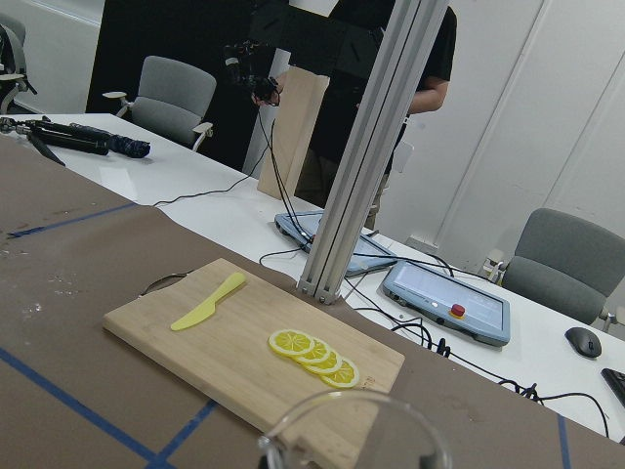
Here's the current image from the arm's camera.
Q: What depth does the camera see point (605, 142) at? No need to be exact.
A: The camera is 216 cm from point (605, 142).
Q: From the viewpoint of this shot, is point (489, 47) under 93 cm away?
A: No
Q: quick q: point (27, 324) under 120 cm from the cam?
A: Yes
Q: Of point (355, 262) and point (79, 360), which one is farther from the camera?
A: Probably point (355, 262).
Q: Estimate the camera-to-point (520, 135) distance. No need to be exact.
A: About 229 cm.
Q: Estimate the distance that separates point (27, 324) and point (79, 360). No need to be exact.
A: Close to 8 cm.
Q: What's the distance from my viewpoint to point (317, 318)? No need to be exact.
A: Looks like 66 cm.
